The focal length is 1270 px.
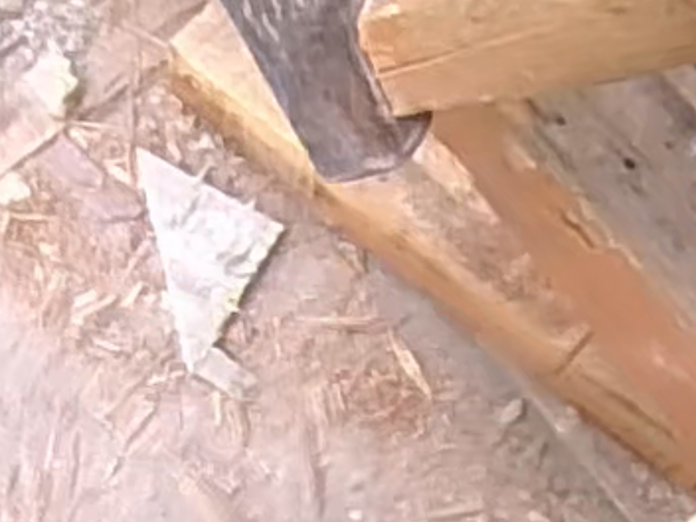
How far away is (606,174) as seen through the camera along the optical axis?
0.336 m

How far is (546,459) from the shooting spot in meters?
0.565

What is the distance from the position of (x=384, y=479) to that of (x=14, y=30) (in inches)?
10.76

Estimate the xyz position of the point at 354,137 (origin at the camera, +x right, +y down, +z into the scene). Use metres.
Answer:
(0.001, -0.028, 0.299)

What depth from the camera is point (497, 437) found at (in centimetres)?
55.5

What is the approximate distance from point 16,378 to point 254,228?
0.124 m

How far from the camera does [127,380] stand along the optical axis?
0.552 metres

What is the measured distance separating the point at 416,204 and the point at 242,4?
0.242 metres

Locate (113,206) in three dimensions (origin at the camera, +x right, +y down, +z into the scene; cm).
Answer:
(-10.7, -2.5, 57.9)

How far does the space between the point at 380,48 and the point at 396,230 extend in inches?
9.97

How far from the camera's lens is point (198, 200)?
1.880ft

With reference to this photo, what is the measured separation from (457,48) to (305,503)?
307mm

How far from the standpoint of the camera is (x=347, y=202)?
0.550 m

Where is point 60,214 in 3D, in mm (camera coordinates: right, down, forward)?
(-130, -21, 575)

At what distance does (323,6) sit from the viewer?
0.282 metres

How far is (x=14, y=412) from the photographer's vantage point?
54.5cm

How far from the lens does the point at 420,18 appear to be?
0.896 ft
